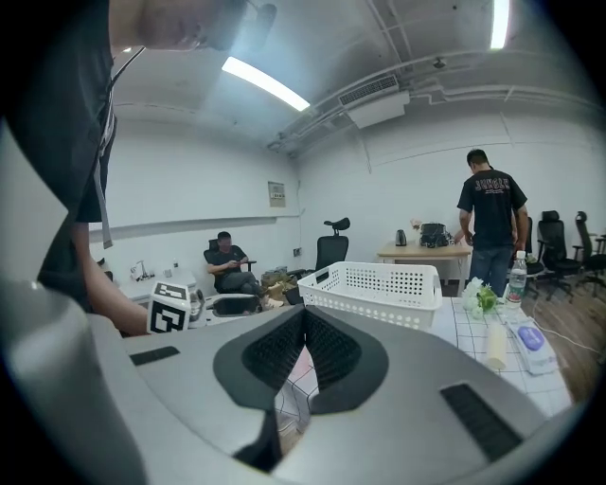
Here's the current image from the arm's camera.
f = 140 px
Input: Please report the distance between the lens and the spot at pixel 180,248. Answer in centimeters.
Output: Its depth is about 180.7 cm.
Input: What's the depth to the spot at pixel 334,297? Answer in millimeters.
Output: Depth: 318 mm.
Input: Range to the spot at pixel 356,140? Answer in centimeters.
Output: Maybe 241.6 cm.
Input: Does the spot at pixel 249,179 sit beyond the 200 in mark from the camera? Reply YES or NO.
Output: NO
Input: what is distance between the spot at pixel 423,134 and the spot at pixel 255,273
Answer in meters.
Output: It's about 3.986 m.
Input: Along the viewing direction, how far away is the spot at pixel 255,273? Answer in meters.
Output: 2.747 m from the camera.
